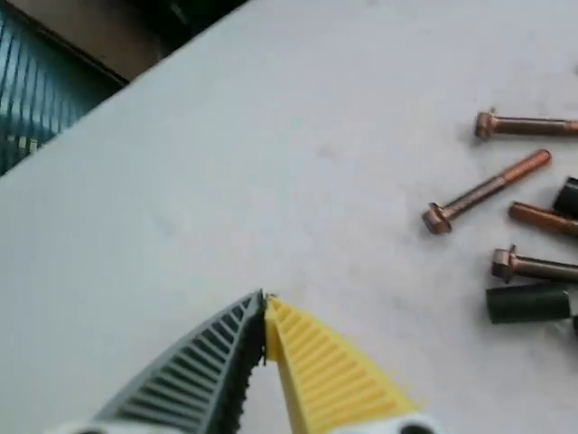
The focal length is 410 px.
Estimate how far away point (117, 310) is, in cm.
32.4
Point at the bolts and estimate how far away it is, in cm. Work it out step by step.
Pixel: (487, 191)
Endpoints: (425, 224), (546, 164)
Size in pixels = sqrt((546 - 425)^2 + (224 - 164)^2) = 135 px
Physical size: about 7.0 cm
Depth = focal length * physical size / size in pixels = 410 * 7.0 / 135 = 21.3 cm
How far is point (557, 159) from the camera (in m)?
0.221
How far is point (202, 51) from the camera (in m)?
0.405
